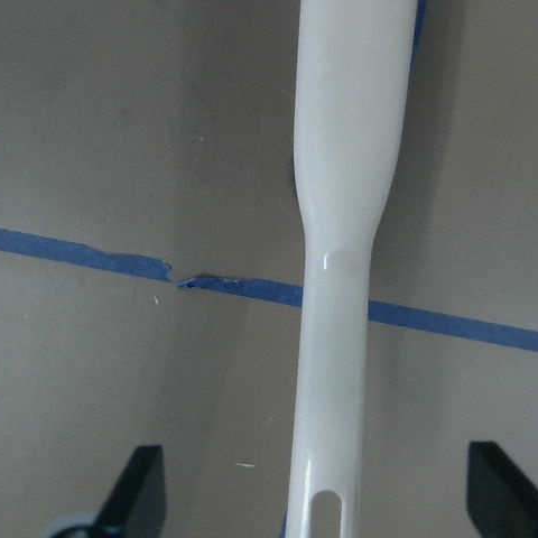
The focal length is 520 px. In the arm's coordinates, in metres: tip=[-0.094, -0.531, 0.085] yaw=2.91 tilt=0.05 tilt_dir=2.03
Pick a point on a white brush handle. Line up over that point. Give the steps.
White brush handle: at (355, 42)
Spot straight below the gripper: (310, 442)
Error right in the picture: about 0.017 m
Error up in the picture: about 0.131 m
Picture right, in the arm's axes = (cos(yaw), sin(yaw)) = (cos(2.91), sin(2.91)) = (-0.973, 0.230)
Picture up, in the arm's axes = (-sin(yaw), cos(yaw)) = (-0.230, -0.973)
Move = error right * picture right + error up * picture up = 0.017 * (-0.973, 0.230) + 0.131 * (-0.230, -0.973) = (-0.047, -0.124) m
Target = tip + move = (-0.094, -0.531) + (-0.047, -0.124) = (-0.141, -0.655) m
Distance to move = sqrt((-0.047)^2 + (-0.124)^2) = 0.133 m
Lined up to begin with (within 0.02 m)? 0.133 >= 0.02, so no
